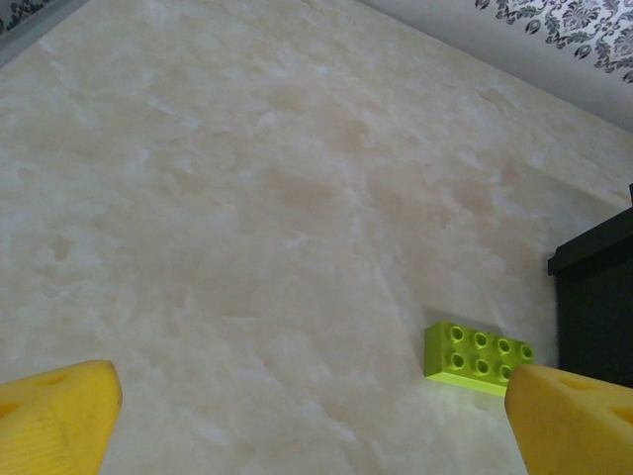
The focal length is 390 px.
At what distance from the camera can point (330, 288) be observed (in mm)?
247

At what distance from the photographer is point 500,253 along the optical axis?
29.9 centimetres

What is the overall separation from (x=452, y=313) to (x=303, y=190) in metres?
0.133

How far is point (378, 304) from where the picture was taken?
251mm

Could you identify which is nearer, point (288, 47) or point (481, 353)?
point (481, 353)

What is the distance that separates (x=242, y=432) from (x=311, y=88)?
0.266 m

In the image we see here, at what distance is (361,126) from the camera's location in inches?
12.82

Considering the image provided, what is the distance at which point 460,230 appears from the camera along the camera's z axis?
0.983ft

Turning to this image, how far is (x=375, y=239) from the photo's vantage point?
274 millimetres

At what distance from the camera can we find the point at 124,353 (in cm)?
19.9

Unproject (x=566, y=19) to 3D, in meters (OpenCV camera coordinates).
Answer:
(0.258, -0.223, 0.387)

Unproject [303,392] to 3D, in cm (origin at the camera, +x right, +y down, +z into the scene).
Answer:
(-0.4, 8.3, 21.3)

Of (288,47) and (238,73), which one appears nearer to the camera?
(238,73)

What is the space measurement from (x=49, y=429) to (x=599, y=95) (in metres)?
0.556

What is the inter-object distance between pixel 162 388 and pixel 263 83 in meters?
0.241

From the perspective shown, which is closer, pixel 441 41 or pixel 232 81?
pixel 232 81

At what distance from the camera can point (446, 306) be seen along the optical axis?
0.263 m

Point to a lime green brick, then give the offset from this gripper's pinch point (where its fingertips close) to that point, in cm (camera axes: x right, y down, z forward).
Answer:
(477, 357), offset (9.8, 3.5, 13.5)
